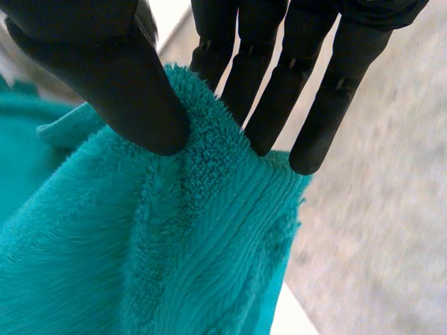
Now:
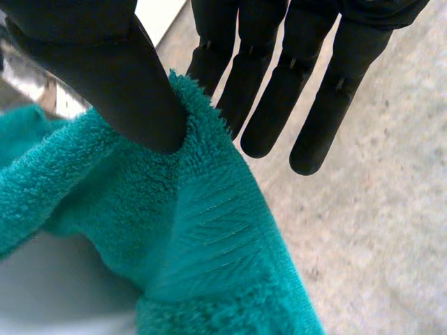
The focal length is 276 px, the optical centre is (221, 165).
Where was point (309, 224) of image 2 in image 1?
[303, 208]
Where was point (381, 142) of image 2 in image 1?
[384, 134]
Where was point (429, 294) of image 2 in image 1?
[411, 288]
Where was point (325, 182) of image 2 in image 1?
[322, 171]
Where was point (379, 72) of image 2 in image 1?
[391, 61]
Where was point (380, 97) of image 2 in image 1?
[389, 86]
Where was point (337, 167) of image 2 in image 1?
[336, 156]
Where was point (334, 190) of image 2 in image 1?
[330, 179]
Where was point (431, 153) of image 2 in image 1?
[433, 147]
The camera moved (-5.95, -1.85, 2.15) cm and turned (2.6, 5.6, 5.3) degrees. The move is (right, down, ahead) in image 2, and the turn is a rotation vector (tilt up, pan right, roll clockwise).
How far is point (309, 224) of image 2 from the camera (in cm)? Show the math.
Match in image 1: (303, 208)
Lens distortion: small
Without the rotation = (303, 208) rotated by (-2.6, -5.6, -5.3) degrees = (279, 213)
Disparity in x = 279 - 309 = -30 px
Pixels from centre = 279 - 221 = 58 px
Depth = (focal length * move right - pixels from centre * move ahead) / disparity = (276 * (-5.95) - 58 * 2.15) / (-30) = (-1642.2 - 124.7) / (-30) = -1766.9 / (-30) = 58.9 cm
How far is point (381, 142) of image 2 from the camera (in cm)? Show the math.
Match in image 1: (384, 134)
Lens distortion: small
Without the rotation = (384, 134) rotated by (-2.6, -5.6, -5.3) degrees = (346, 135)
Disparity in x = 346 - 381 = -35 px
Pixels from centre = 346 - 221 = 125 px
Depth = (focal length * move right - pixels from centre * move ahead) / disparity = (276 * (-5.95) - 125 * 2.15) / (-35) = (-1642.2 - 268.75) / (-35) = -1910.95 / (-35) = 54.6 cm
